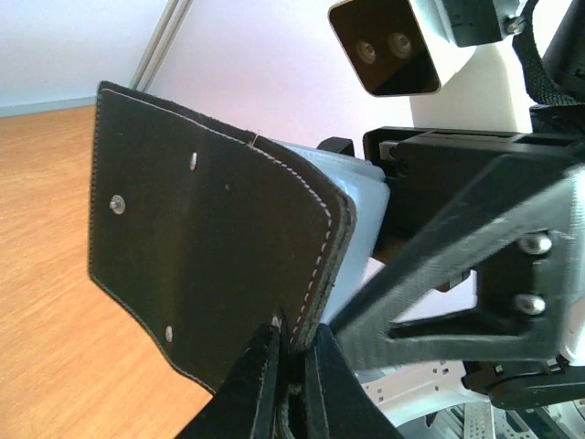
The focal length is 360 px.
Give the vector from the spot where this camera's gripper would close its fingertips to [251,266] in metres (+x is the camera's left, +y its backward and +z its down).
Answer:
(0.011, -0.007, -0.020)

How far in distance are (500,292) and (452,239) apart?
3.6 centimetres

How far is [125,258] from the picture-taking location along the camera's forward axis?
0.14m

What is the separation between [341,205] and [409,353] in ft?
0.18

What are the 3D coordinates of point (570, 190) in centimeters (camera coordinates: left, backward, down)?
(-7.5, -9.4, -0.7)

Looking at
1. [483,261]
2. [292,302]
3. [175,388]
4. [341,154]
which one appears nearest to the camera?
[292,302]

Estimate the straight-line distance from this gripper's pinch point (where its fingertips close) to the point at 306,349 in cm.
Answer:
2.1

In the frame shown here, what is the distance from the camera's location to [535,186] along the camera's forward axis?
3.71 inches

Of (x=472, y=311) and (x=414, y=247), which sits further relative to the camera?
(x=472, y=311)

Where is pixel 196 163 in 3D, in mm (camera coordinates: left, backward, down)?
(30, -115, -17)

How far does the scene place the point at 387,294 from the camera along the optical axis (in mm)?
94

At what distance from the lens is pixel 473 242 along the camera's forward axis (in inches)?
3.71

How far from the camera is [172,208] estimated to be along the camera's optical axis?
12.1cm

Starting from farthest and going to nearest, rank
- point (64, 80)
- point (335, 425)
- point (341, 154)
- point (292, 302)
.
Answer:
point (64, 80), point (341, 154), point (292, 302), point (335, 425)

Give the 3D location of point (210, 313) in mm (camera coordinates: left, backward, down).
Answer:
(25, -114, 31)

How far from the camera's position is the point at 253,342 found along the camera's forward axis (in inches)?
3.12

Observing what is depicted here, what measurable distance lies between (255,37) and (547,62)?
2.070 feet

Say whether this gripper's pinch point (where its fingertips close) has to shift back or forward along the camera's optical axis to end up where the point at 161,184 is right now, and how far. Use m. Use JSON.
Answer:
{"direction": "forward", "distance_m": 0.028}

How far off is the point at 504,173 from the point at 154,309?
12.5cm

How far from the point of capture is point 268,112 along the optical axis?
2.444 feet

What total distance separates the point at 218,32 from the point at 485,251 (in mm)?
761

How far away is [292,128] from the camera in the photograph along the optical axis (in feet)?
2.42

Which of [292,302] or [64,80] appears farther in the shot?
[64,80]

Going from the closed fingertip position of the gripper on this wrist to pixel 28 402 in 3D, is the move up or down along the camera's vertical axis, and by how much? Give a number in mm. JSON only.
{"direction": "down", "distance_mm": 181}

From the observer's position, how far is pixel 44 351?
1.466ft

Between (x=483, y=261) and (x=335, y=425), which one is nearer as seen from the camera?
(x=335, y=425)

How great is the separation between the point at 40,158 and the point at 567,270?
712mm
